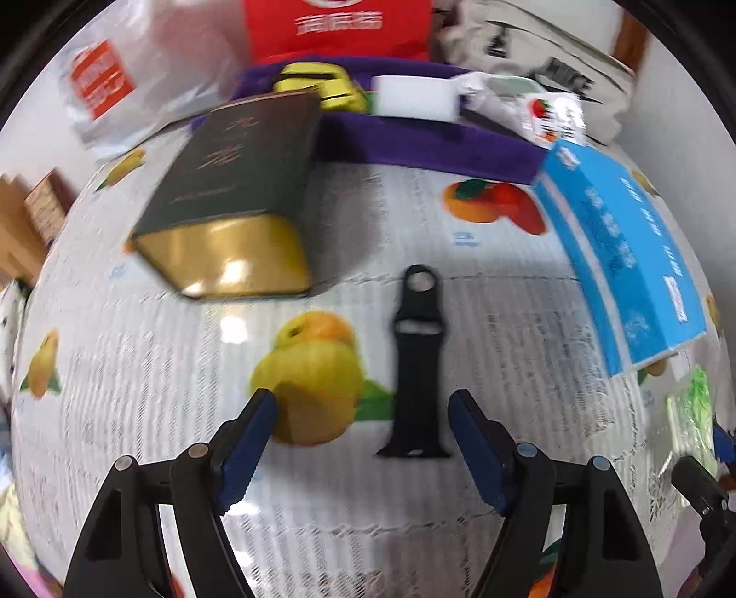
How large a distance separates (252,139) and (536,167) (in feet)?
0.656

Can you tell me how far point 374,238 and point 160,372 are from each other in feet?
0.464

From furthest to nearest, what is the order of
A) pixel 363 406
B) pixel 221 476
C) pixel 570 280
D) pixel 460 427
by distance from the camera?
pixel 570 280 > pixel 363 406 > pixel 460 427 > pixel 221 476

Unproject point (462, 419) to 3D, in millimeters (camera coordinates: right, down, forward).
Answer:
(37, 38, 97)

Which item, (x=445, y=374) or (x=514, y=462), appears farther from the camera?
(x=445, y=374)

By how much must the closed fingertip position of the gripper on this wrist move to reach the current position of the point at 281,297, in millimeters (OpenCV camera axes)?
(-42, -46, 10)

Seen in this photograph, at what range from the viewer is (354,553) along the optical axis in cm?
9.0

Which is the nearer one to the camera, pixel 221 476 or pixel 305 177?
pixel 221 476

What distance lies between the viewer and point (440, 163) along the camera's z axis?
0.583ft

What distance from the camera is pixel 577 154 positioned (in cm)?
12.3

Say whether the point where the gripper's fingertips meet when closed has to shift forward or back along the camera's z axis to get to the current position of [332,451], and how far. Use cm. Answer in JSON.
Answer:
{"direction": "back", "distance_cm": 2.0}

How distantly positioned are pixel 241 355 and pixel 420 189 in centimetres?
15.1

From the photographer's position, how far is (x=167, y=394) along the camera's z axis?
0.117m

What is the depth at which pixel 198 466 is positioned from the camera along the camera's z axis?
62mm

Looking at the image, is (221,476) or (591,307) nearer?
(221,476)

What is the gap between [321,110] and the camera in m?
0.129

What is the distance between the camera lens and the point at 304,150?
0.105 meters

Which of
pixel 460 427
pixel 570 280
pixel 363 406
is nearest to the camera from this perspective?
pixel 460 427

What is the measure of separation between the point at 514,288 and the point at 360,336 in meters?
0.092

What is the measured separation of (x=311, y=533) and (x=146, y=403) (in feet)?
0.352

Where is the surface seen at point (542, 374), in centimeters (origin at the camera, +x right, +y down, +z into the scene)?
(9.3, 2.8, 12.4)

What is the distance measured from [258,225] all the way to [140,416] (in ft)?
0.398

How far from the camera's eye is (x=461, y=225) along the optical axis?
16.3cm

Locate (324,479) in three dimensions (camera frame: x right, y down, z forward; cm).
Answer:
(-1.6, 6.7, 10.5)

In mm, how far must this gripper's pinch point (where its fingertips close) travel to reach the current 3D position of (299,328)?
44

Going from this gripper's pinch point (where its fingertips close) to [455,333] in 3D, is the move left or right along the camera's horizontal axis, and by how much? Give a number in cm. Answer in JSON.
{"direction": "right", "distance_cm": 4.6}

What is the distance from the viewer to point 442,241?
0.157m
